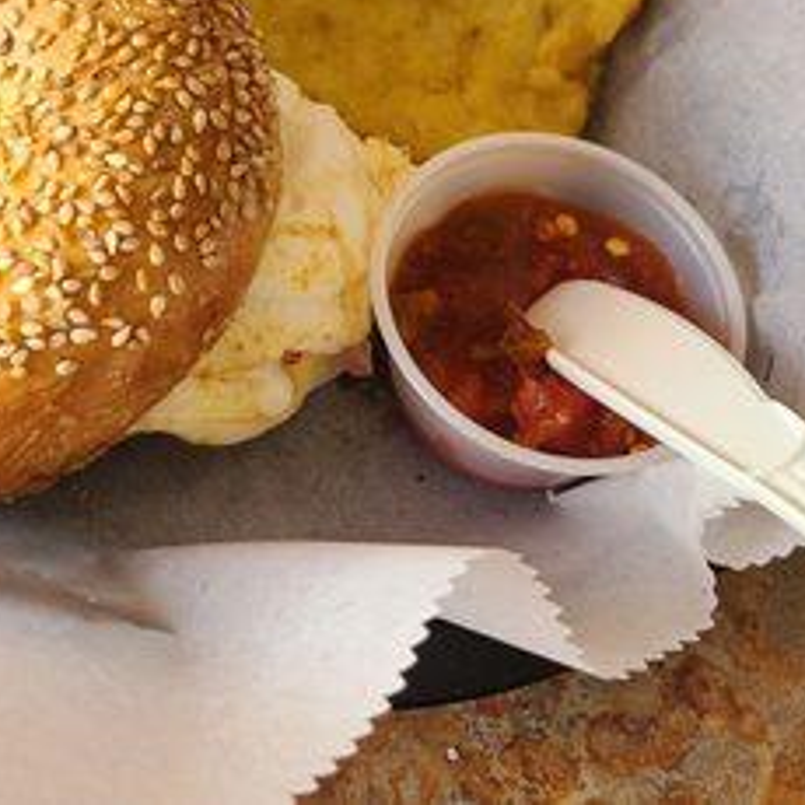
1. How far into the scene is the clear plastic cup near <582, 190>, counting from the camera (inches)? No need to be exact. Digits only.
17
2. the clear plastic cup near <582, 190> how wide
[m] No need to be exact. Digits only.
0.06
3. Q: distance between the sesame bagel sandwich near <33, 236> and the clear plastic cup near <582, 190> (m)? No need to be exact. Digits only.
0.10
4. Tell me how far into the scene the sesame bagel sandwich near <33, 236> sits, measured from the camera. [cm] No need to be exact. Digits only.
37
